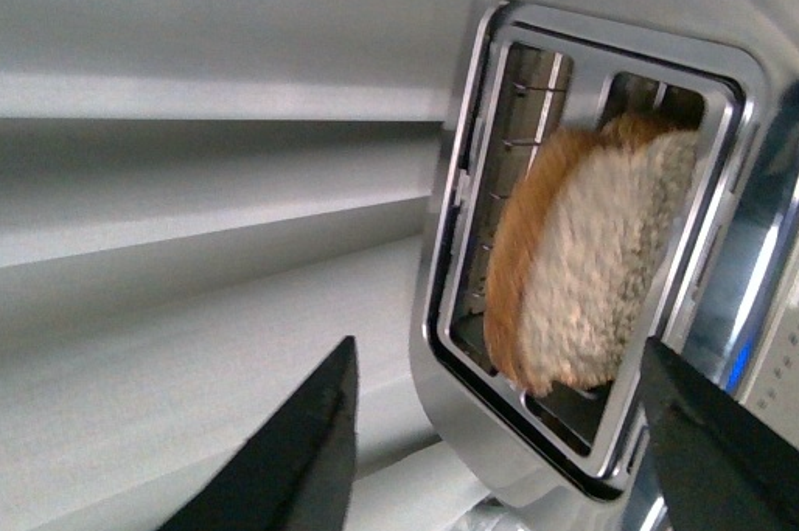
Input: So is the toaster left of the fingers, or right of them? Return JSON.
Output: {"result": "right"}
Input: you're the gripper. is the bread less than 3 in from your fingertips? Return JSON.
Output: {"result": false}
